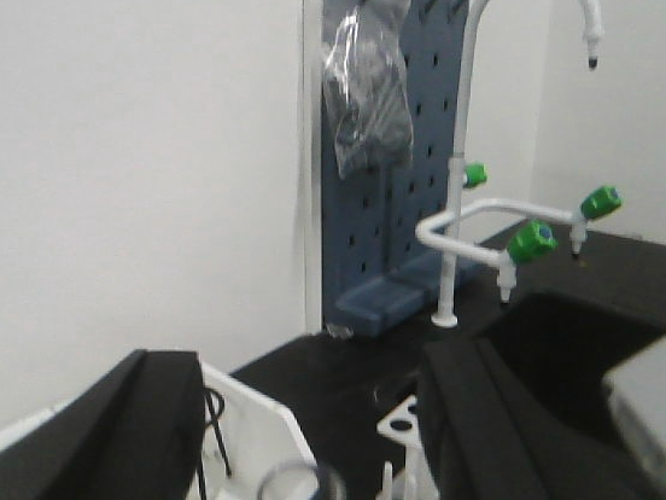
Q1. What's the camera's distance to the spot at (597,348) in mm? Just the number.
A1. 1095

Q2. camera distance: the spot at (468,99) less than the spot at (383,248)?
A2. Yes.

Q3. Tell me the distance from the camera to the spot at (516,383). In mm, please. Just the number.
A3. 102

Q4. Report the point-to-point distance between the spot at (383,248) and the spot at (416,140). In mm, please. Just the number.
A4. 198

Q5. Camera-to-spot at (646,45) range in mm? Just the number.
A5. 1318

